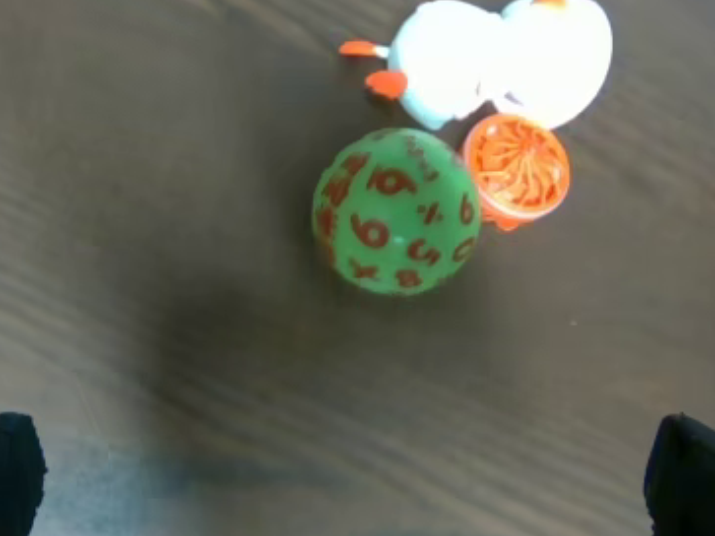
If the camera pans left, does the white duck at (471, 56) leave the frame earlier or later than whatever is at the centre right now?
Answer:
earlier
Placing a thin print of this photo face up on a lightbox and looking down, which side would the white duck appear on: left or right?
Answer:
right
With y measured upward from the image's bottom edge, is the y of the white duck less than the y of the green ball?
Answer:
no
